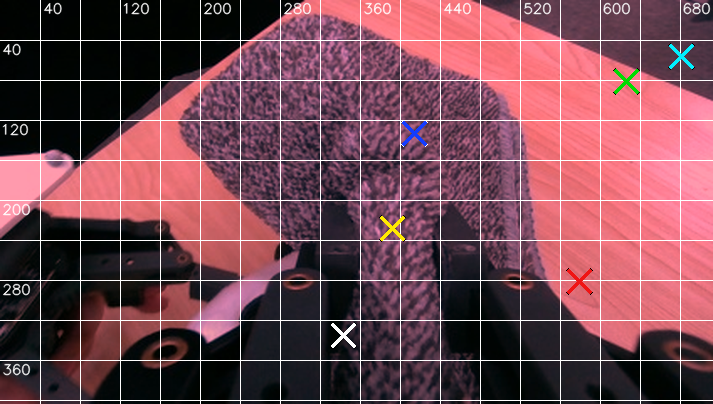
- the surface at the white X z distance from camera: 7 cm.
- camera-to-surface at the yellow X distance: 8 cm.
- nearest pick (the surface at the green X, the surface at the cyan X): The surface at the green X.
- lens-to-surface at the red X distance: 23 cm.
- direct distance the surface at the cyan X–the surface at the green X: 111 cm.
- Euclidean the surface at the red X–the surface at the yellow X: 20 cm.
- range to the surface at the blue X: 9 cm.
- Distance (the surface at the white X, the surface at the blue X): 5 cm.
